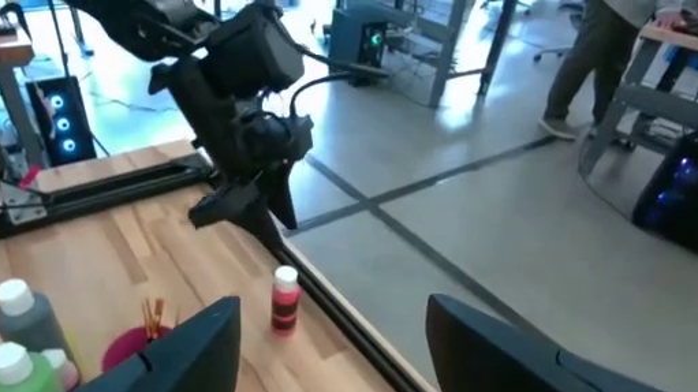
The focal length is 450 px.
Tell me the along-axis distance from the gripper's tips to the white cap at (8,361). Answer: 19.3 cm
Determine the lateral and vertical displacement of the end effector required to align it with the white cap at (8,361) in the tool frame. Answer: 23.9 cm left; 15.2 cm down
